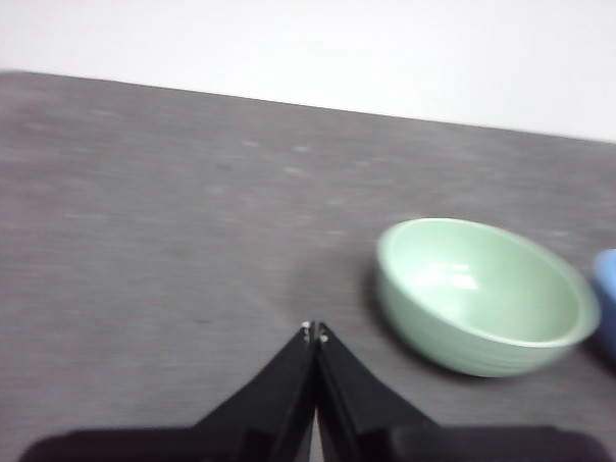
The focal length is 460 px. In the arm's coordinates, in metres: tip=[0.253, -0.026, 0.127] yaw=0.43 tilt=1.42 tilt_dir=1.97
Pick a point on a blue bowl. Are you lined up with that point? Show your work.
Blue bowl: at (614, 264)
Where the gripper would land if lowered straight down: below the picture
Error right in the picture ≈ 0.249 m
Error up in the picture ≈ 0.207 m
Picture right, in the arm's axes = (cos(yaw), sin(yaw)) = (cos(0.43), sin(0.43)) = (0.909, 0.417)
Picture up, in the arm's axes = (-sin(yaw), cos(yaw)) = (-0.417, 0.909)
Move = error right · picture right + error up · picture up = 0.249 · (0.909, 0.417) + 0.207 · (-0.417, 0.909) = (0.140, 0.292) m
Goal = tip + move = (0.253, -0.026) + (0.140, 0.292) = (0.393, 0.266) m
Length of the move = √(0.140² + 0.292²) = 0.324 m
Lined up (within 0.02 m)? 0.324 ≥ 0.02, so no
